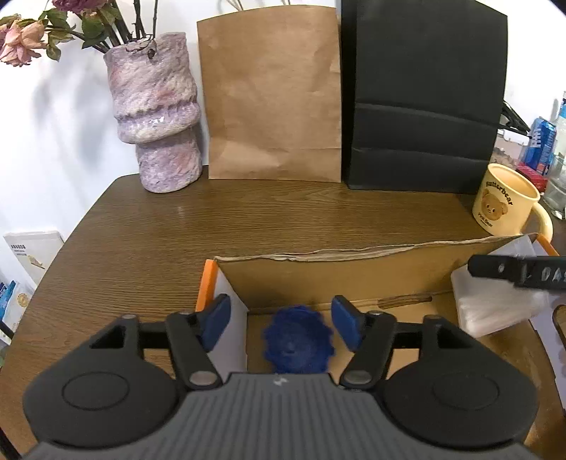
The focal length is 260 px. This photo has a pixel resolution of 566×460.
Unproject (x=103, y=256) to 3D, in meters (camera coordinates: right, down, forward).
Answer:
(-0.225, 0.025, 0.278)

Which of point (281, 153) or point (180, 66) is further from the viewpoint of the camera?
point (281, 153)

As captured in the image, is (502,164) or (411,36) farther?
(502,164)

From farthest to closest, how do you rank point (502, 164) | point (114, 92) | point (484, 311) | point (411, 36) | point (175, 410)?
point (502, 164), point (114, 92), point (411, 36), point (484, 311), point (175, 410)

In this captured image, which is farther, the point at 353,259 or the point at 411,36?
the point at 411,36

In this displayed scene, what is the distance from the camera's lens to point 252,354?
0.615 feet

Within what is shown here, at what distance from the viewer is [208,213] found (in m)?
0.335

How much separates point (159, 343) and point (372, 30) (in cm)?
36.0

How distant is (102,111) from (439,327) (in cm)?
57.6

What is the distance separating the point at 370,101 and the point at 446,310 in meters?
0.260

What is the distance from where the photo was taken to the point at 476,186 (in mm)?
348

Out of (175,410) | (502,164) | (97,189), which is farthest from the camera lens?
(97,189)

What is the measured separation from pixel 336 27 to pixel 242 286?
1.118ft

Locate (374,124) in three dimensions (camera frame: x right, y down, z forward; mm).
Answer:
(121, -148, 312)

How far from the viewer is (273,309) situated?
214 millimetres

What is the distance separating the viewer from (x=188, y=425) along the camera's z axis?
0.134 ft

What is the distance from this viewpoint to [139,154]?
13.54 inches

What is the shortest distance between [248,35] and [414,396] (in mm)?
398

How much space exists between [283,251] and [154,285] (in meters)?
0.141

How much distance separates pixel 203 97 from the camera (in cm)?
35.2

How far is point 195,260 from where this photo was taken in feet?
0.890

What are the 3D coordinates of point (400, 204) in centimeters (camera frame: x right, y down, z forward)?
(16.5, -4.4, 34.1)

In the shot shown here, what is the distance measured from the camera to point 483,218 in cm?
29.1
